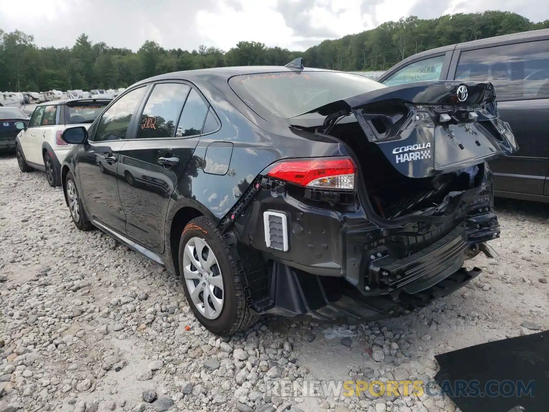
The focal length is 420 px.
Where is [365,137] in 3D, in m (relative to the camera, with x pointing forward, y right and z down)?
(2.11, 0.46, -0.34)

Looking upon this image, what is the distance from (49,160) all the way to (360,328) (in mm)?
6980

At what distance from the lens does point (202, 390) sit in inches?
90.3

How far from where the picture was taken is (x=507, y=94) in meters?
4.40

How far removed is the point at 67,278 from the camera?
3.83 m

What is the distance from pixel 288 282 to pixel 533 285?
214 centimetres

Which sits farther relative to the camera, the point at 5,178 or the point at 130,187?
the point at 5,178

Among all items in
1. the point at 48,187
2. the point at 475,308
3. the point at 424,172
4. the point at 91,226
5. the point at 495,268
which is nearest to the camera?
the point at 424,172

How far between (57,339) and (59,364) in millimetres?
313

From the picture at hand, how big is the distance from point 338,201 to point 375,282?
0.43 m

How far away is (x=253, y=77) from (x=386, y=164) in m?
1.16

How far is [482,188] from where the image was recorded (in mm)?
2713

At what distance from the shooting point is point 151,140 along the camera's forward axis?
126 inches

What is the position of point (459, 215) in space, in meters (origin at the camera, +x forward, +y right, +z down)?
(2.55, 1.12, 0.06)

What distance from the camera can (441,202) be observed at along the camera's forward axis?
2.43 meters

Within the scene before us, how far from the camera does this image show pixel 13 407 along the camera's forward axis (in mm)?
2236

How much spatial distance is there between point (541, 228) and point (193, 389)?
12.6ft

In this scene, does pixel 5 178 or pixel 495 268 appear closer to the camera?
pixel 495 268

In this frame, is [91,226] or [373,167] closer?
[373,167]

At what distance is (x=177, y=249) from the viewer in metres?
3.06

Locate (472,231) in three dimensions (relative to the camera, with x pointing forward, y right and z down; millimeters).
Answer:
(2652, 1256, 164)

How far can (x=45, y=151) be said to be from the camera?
7777 mm

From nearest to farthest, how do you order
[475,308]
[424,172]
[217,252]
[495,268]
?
1. [424,172]
2. [217,252]
3. [475,308]
4. [495,268]
